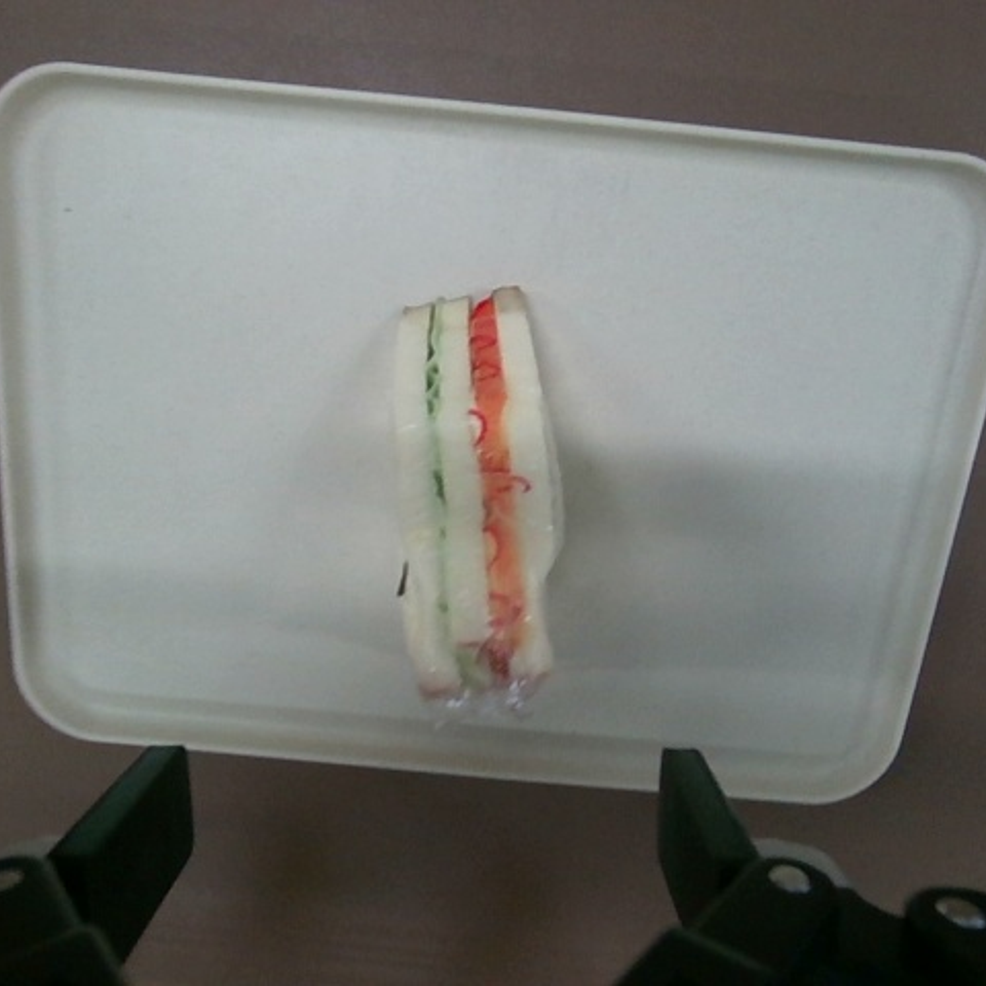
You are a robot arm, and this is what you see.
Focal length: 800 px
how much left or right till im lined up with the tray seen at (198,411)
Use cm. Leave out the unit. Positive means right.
-10.2
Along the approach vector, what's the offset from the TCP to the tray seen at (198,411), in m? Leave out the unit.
0.163
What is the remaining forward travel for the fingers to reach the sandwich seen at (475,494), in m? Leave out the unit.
0.097
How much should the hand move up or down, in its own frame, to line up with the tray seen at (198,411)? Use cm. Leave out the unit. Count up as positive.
6.3
